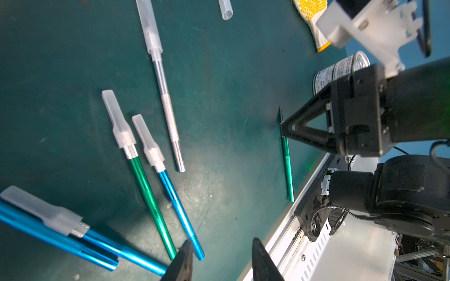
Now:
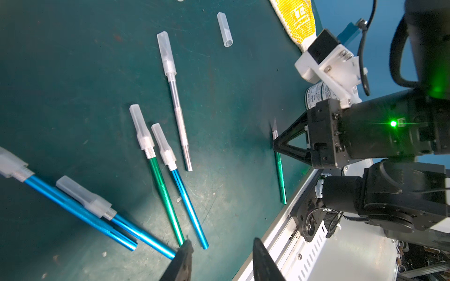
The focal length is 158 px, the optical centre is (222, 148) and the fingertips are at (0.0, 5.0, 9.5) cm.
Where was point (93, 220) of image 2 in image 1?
[57, 239]
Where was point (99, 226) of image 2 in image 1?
[66, 245]
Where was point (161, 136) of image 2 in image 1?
[144, 130]
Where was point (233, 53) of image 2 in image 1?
[233, 28]
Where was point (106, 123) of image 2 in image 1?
[70, 114]
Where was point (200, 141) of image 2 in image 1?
[193, 136]
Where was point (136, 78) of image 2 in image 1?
[109, 56]
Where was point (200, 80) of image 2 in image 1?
[194, 61]
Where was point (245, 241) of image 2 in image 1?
[246, 247]
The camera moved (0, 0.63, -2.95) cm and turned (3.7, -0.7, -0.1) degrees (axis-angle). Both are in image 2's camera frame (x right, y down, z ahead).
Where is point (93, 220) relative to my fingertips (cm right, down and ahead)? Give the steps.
In image 1: (57, 239)
Lens distortion: small
Corrected for the turn = (57, 239) rotated by (-3.7, 0.7, 0.1) degrees = (54, 252)
Parallax in x = 54 - 93 = -39 px
Pixels from centre = 54 - 222 = -168 px
Depth = (focal length * move right - pixels from centre * move ahead) / parallax = (158 * 0 - (-168) * (-2.95)) / (-39) = (0 - 495.6) / (-39) = -495.6 / (-39) = 12.7 cm
Right of the camera ~ -10.5 cm
Down from the camera ~ 5.4 cm
Offset = (right, down, depth) - fingertips = (-10.5, 5.4, 12.7) - (0.0, 5.0, 9.5) = (-10.5, 0.4, 3.2) cm
Between the fingers? no
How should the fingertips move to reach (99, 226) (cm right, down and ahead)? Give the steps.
In image 1: (66, 245)
Lens distortion: small
Corrected for the turn = (66, 245) rotated by (-3.7, 0.7, 0.1) degrees = (63, 258)
Parallax in x = 63 - 99 = -36 px
Pixels from centre = 63 - 222 = -159 px
Depth = (focal length * move right - pixels from centre * move ahead) / parallax = (158 * 0 - (-159) * (-2.95)) / (-36) = (0 - 469.05) / (-36) = -469.05 / (-36) = 13.0 cm
Right of the camera ~ -10.2 cm
Down from the camera ~ 5.9 cm
Offset = (right, down, depth) - fingertips = (-10.2, 5.9, 13.0) - (0.0, 5.0, 9.5) = (-10.2, 0.9, 3.5) cm
Between the fingers? no
